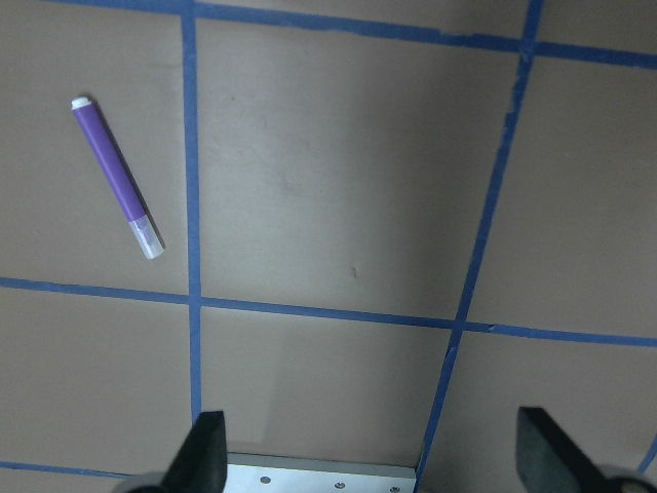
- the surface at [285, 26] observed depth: 0.33 m
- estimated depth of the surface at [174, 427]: 0.50 m
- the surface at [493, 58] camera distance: 0.34 m
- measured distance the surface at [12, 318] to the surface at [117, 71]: 0.26 m
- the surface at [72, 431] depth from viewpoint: 0.50 m
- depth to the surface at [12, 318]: 0.44 m
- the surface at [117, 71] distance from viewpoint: 0.35 m
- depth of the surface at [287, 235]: 0.40 m
